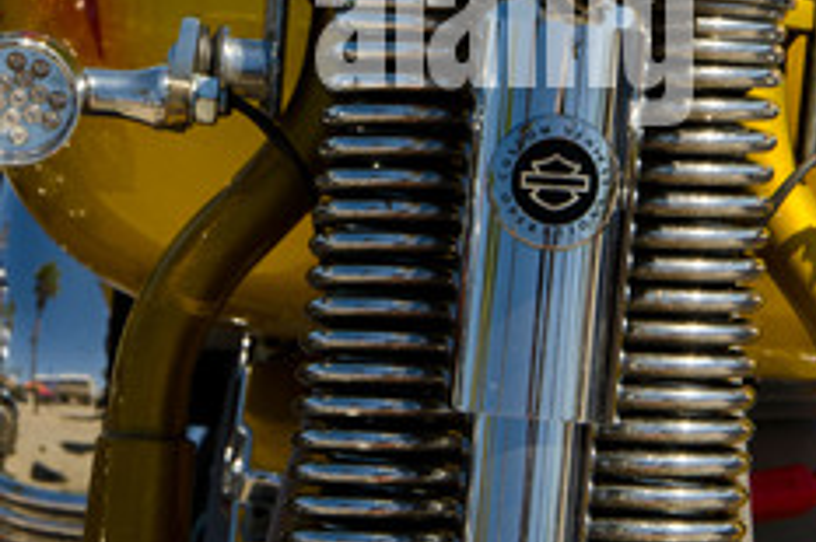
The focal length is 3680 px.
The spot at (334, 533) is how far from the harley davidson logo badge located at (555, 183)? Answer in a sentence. Measured point to point, the harley davidson logo badge located at (555, 183) and the spot at (334, 533) are 0.5ft apart.
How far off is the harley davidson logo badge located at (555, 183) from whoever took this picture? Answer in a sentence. The depth of the harley davidson logo badge located at (555, 183) is 3.9ft.
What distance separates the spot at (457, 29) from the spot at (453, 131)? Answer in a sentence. Going straight from the spot at (457, 29) to the spot at (453, 131) covers 0.1ft.
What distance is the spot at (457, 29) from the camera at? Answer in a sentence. By my estimate, the spot at (457, 29) is 4.1ft from the camera.
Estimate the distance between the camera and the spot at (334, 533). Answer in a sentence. From the lens, the spot at (334, 533) is about 4.0ft away.
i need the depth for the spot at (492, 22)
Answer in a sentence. In this image, the depth of the spot at (492, 22) is roughly 4.0ft.
